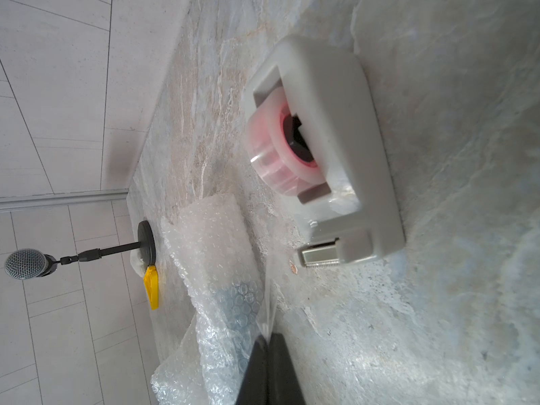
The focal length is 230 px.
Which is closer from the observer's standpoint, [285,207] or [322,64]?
[322,64]

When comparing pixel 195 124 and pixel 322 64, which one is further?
pixel 195 124

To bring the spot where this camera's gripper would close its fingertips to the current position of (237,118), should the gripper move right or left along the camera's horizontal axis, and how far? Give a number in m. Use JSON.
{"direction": "left", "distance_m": 0.034}

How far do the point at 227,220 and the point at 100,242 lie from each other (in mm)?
808

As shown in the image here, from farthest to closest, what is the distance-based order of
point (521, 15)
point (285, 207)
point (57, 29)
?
1. point (57, 29)
2. point (285, 207)
3. point (521, 15)

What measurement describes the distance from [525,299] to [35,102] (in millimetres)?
644

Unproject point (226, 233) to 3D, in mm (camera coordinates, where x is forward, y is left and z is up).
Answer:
(228, 44, -29)

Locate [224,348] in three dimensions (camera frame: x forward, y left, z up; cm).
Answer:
(20.2, 4.1, -12.4)

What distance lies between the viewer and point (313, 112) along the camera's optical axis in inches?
4.32

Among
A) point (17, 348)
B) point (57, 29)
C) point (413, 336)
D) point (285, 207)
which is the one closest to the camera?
point (413, 336)

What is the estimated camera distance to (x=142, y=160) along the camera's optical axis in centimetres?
58.5

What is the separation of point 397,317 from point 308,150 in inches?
4.23

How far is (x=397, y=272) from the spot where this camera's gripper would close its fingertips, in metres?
0.086

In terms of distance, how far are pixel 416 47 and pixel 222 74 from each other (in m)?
0.192

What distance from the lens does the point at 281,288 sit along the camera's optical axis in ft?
0.706

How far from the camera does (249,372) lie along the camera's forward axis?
0.229 ft

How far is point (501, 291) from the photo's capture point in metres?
0.099

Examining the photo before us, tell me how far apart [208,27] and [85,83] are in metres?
0.281

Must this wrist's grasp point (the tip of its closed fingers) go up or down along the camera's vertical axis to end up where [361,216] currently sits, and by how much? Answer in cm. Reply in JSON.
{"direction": "up", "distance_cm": 4.7}

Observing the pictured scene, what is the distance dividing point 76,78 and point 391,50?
0.477 meters

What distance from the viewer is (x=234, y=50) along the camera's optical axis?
0.228 metres

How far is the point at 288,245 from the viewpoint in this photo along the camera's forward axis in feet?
0.660

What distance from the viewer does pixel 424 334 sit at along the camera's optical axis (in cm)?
12.5

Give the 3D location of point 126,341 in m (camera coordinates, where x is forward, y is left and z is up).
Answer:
(0.769, 0.498, -0.450)

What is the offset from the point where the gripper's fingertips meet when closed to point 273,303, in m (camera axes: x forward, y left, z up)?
(0.134, -0.003, -0.041)

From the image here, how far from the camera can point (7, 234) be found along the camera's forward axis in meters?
0.683

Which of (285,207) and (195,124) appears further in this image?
(195,124)
